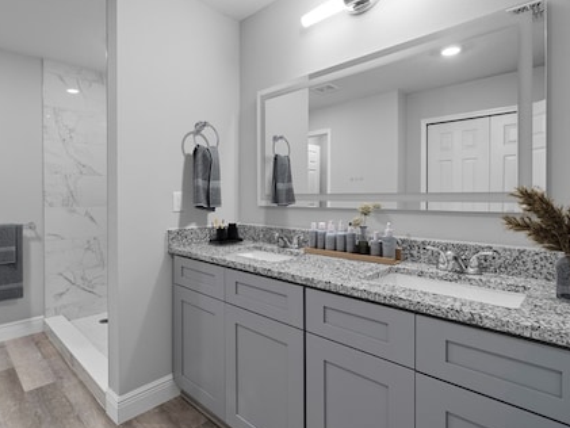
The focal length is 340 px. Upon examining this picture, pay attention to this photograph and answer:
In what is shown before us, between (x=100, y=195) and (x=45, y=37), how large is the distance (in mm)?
1446

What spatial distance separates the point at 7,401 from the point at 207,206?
161cm

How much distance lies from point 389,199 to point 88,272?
288 centimetres

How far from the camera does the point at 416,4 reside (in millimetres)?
1633

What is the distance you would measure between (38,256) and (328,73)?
9.35 feet

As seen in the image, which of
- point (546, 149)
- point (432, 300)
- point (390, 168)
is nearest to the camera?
point (432, 300)

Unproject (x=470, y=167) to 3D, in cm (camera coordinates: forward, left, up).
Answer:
(155, -77, 20)

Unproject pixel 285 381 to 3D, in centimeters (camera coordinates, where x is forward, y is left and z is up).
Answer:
(145, 1, -67)

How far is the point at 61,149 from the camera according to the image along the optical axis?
2.93m

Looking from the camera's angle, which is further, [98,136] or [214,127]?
[98,136]

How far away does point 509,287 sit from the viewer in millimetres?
1299

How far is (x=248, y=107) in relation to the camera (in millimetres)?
2366

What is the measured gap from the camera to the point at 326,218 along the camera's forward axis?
2044 millimetres

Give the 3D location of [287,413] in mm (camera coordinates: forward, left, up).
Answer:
(1446, 2, -796)

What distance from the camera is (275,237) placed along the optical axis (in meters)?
2.22

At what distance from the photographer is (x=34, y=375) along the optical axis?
218 centimetres

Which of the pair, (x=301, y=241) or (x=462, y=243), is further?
(x=301, y=241)

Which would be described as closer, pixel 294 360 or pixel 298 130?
pixel 294 360

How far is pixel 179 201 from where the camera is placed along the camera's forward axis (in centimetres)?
206

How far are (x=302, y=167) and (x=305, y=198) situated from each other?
0.19 metres

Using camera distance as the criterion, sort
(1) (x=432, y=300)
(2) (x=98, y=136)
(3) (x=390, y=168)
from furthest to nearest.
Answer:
(2) (x=98, y=136)
(3) (x=390, y=168)
(1) (x=432, y=300)

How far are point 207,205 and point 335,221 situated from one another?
0.77 metres

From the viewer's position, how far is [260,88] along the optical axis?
2.29 metres
